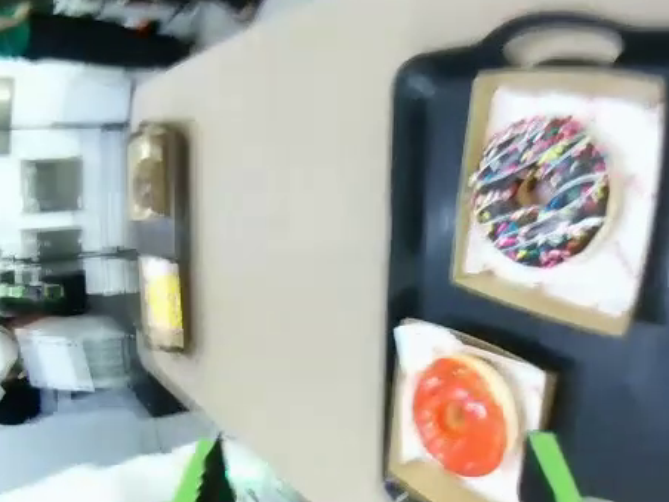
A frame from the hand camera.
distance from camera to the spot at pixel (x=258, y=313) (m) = 0.68
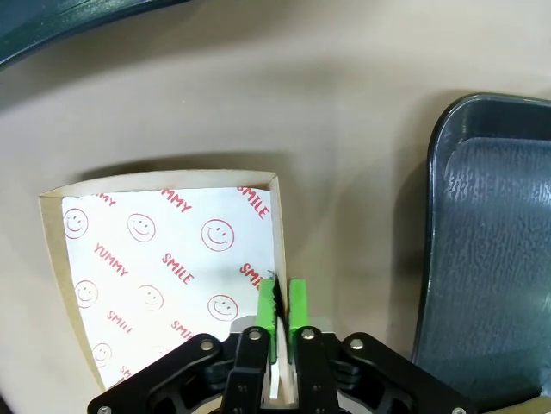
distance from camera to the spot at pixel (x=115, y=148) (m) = 0.15
